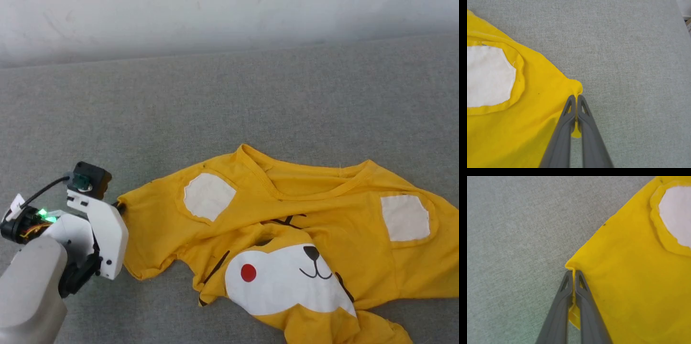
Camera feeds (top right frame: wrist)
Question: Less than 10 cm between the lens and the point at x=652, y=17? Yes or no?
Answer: No.

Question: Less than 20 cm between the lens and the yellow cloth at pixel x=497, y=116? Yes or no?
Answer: Yes.

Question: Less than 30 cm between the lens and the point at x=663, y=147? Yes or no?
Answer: Yes.

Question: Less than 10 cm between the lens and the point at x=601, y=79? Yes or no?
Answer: No.

